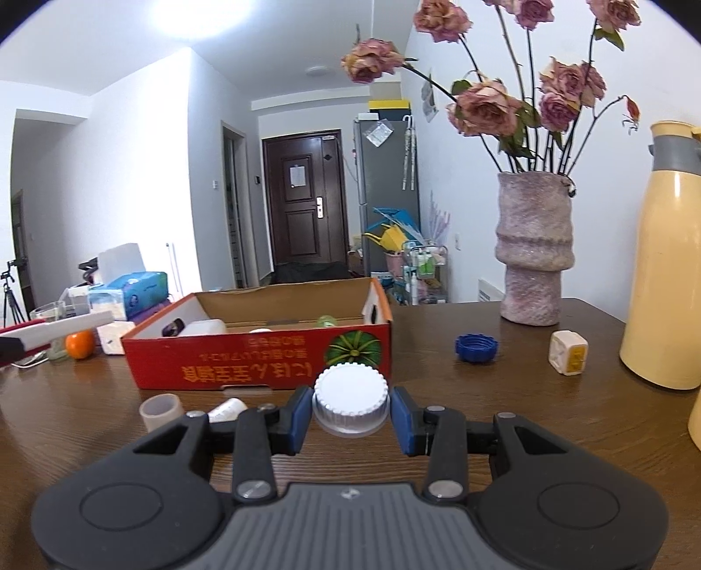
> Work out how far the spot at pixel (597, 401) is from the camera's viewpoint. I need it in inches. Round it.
Along the camera's viewing axis, the spot at pixel (597, 401) is 10in out.
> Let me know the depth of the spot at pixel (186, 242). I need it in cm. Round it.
The range from the camera to the spot at pixel (186, 242) is 257cm.
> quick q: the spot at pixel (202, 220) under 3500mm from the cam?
Yes
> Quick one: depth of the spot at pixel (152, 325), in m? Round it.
In camera coordinates, the spot at pixel (152, 325) has a depth of 0.41m.
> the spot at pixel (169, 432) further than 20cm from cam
No
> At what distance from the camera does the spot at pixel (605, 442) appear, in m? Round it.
The distance from the camera to the spot at pixel (605, 442) is 0.21m.
